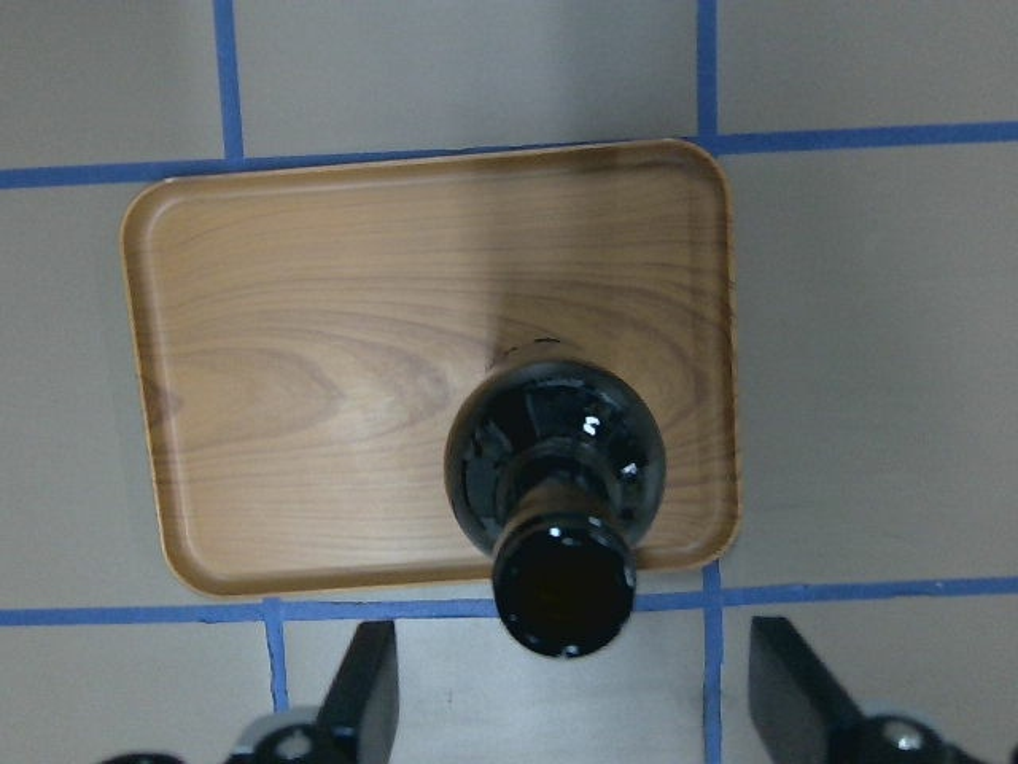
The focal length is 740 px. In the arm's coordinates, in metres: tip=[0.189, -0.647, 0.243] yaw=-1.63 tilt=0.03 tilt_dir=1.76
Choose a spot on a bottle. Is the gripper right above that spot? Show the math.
Bottle: pixel (552, 449)
Where the gripper would land: (549, 441)
Error right in the picture: about -0.002 m
Error up in the picture: about 0.034 m
Picture right, in the arm's axes = (cos(yaw), sin(yaw)) = (cos(-1.63), sin(-1.63)) = (-0.059, -0.998)
Picture up, in the arm's axes = (-sin(yaw), cos(yaw)) = (0.998, -0.059)
Move = error right * picture right + error up * picture up = -0.002 * (-0.059, -0.998) + 0.034 * (0.998, -0.059) = (0.034, 0.000) m
New position = tip + move = (0.189, -0.647) + (0.034, 0.000) = (0.223, -0.647) m
Length of the move = sqrt(0.034^2 + 0.000^2) = 0.034 m
Lined up (within 0.02 m)? 0.034 >= 0.02, so no
